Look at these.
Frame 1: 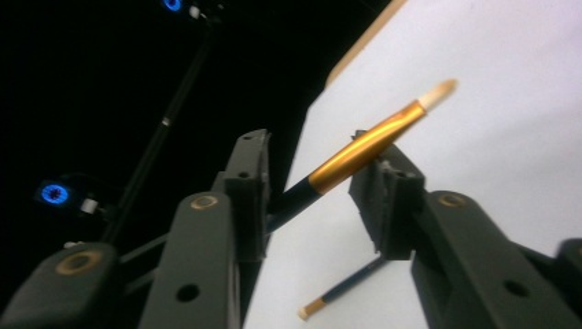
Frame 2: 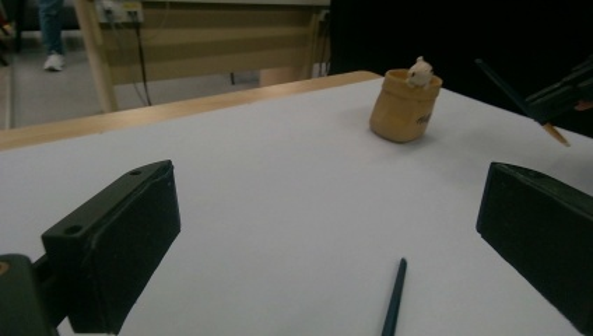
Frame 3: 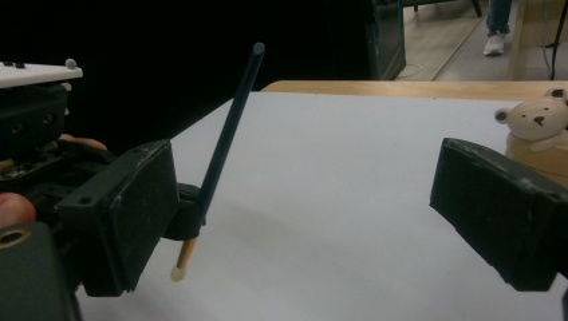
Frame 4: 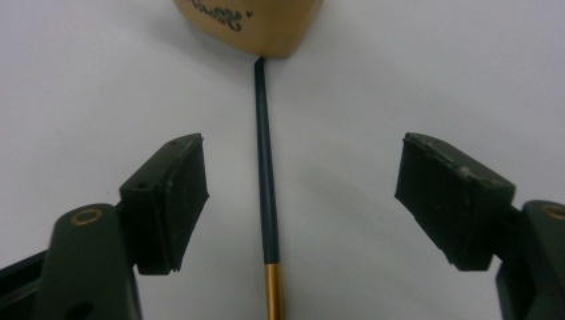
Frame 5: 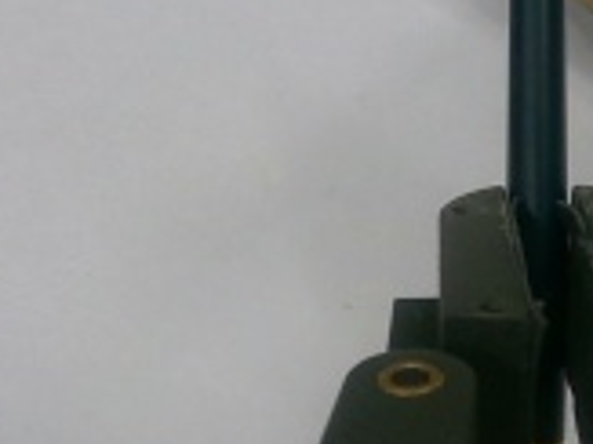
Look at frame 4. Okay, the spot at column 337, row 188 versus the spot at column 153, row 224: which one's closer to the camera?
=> That would be the spot at column 153, row 224.
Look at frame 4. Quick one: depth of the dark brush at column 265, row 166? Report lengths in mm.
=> That's 150 mm.
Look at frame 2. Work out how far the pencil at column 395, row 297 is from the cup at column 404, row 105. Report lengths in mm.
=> Somewhere around 248 mm.
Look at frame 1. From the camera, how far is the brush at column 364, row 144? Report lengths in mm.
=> I'd say 90 mm.
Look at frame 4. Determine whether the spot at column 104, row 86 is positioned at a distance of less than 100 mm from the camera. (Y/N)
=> N.
